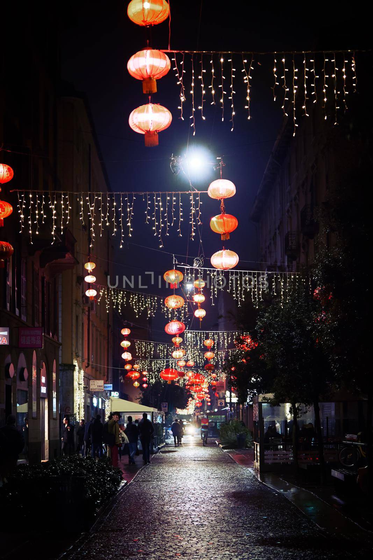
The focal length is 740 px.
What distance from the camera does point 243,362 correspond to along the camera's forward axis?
33812mm

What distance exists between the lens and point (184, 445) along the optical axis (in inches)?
1987

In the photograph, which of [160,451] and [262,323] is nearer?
[262,323]

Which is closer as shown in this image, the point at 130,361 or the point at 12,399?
the point at 12,399

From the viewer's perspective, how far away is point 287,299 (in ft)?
71.9

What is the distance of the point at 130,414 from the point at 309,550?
4539 centimetres

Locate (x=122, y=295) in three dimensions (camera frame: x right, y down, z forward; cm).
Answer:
(-547, 133, 6347)

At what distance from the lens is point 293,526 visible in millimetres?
12000

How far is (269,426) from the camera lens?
2647cm

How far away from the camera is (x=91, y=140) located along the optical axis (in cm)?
4784

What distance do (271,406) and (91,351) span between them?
24.1 meters

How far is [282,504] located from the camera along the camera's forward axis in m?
15.1

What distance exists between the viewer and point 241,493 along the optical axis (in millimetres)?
17344

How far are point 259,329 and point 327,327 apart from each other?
9257 mm

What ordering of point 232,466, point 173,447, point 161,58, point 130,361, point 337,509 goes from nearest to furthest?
point 161,58 < point 337,509 < point 232,466 < point 173,447 < point 130,361

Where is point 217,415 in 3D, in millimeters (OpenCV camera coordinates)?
(2589, 11399, 62500)

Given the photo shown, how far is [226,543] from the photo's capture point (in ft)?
34.2

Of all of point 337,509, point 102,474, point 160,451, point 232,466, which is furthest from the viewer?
point 160,451

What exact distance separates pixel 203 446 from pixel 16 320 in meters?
27.3

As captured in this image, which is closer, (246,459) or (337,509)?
(337,509)

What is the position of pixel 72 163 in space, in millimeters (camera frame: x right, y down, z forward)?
(-6022, -6142, 39125)

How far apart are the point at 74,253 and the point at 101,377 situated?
77.9 ft

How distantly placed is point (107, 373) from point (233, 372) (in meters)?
28.9
